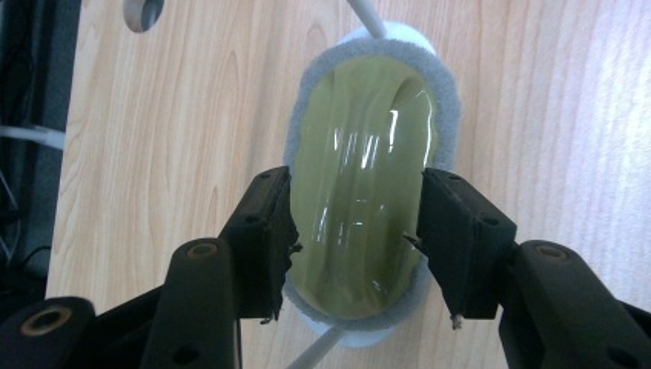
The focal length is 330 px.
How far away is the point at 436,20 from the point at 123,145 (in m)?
0.260

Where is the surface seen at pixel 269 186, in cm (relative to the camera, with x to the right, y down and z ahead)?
(-1.6, 0.1, 9.6)

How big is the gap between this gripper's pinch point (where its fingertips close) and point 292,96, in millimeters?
127

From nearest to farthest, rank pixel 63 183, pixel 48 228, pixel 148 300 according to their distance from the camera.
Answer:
pixel 148 300 → pixel 63 183 → pixel 48 228

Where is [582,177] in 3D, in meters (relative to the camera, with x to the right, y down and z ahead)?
(0.120, -0.003, 0.155)

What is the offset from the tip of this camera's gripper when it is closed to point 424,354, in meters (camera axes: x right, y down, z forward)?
(0.045, 0.085, 0.068)

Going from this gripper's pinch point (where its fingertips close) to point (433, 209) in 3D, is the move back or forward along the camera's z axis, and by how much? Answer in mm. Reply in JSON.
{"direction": "back", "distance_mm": 18}

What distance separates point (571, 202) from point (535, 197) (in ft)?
0.050

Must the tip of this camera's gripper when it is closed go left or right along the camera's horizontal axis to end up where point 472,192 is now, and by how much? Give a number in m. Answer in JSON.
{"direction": "right", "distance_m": 0.029}

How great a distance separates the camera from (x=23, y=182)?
4.449 ft

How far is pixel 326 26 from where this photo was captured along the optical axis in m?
0.210

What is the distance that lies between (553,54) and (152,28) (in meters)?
0.285

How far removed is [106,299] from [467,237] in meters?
0.318

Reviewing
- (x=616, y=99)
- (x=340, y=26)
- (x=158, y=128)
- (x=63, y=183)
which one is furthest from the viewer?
(x=63, y=183)

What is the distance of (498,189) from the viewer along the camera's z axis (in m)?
0.168

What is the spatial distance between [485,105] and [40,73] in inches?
71.44

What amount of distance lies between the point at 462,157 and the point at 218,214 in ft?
0.543

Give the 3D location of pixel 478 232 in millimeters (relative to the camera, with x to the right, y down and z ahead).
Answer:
(33, 11, 73)

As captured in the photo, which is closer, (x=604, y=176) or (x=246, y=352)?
(x=604, y=176)

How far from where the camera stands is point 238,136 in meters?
0.234

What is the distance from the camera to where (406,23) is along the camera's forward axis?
0.619 ft

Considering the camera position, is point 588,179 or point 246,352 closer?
point 588,179

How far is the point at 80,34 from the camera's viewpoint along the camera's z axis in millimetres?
311

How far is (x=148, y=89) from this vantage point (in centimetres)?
27.2

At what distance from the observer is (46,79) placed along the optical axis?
137.2cm

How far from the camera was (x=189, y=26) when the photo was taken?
0.256 meters
